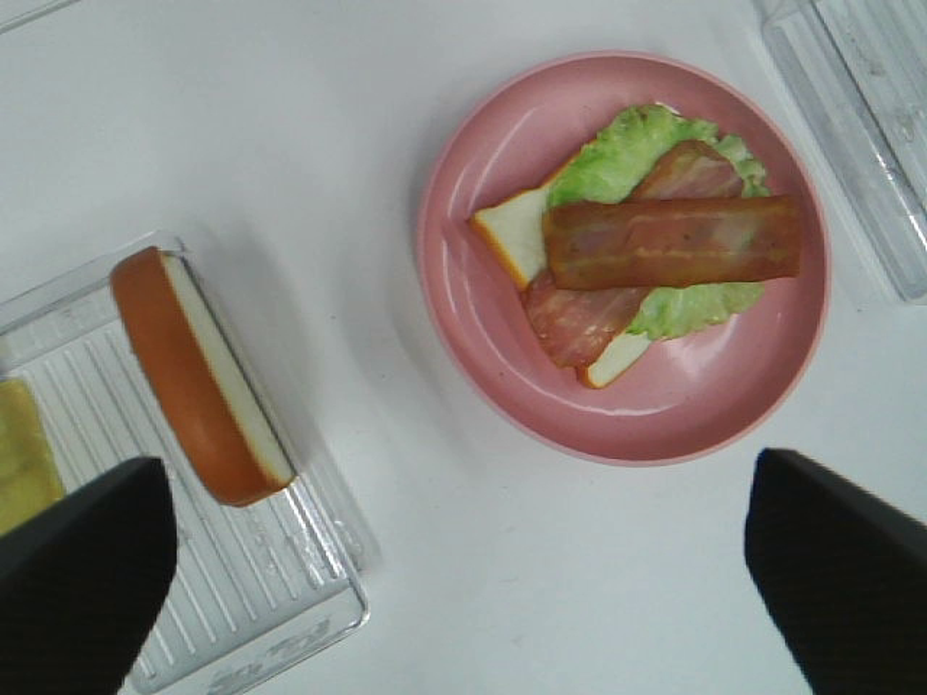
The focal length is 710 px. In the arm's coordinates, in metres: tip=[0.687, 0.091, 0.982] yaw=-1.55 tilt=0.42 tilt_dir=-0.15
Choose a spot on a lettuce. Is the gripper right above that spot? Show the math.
Lettuce: at (606, 170)
Where the gripper would land: (414, 402)
Error right in the picture ≈ 0.093 m
Error up in the picture ≈ 0.118 m
Picture right, in the arm's axes = (cos(yaw), sin(yaw)) = (cos(-1.55), sin(-1.55)) = (0.021, -1.000)
Picture up, in the arm's axes = (-sin(yaw), cos(yaw)) = (1.000, 0.021)
Move = error right × picture right + error up × picture up = 0.093 × (0.021, -1.000) + 0.118 × (1.000, 0.021) = (0.120, -0.091) m
Goal = tip + move = (0.687, 0.091) + (0.120, -0.091) = (0.807, 0.000) m
Distance to move = √(0.120² + (-0.091)²) = 0.151 m
Lined up (within 0.02 m)? 0.151 ≥ 0.02, so no
